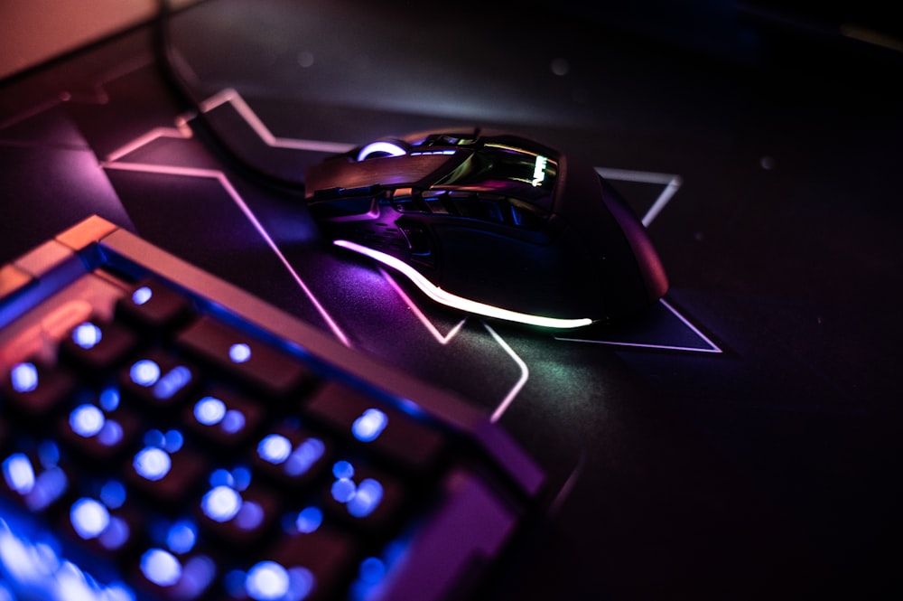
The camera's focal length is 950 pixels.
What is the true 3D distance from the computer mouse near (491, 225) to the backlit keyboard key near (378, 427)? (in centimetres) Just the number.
8.4
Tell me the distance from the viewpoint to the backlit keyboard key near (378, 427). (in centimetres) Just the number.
23.8
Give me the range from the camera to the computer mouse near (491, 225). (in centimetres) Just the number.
29.3
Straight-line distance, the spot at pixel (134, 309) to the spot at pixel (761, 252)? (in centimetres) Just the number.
22.4
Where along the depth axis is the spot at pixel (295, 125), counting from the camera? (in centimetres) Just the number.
38.5
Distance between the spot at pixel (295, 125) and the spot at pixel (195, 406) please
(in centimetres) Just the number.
17.5
